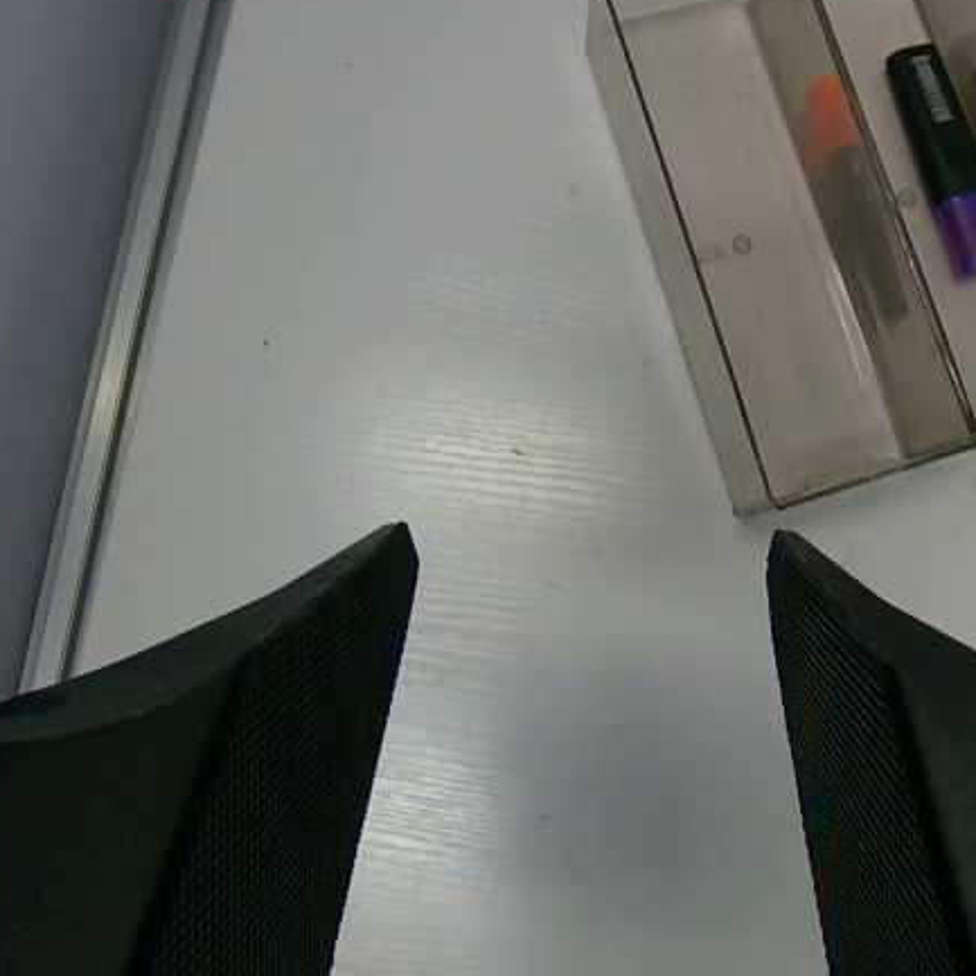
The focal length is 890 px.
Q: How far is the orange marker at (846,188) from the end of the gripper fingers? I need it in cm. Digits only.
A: 25.3
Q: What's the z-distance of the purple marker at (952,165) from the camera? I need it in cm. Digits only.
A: 37.6
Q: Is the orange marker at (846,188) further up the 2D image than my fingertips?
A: yes
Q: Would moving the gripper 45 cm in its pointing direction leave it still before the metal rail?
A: no
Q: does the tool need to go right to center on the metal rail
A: no
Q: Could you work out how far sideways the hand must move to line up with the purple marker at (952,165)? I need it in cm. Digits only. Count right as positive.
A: 14.4
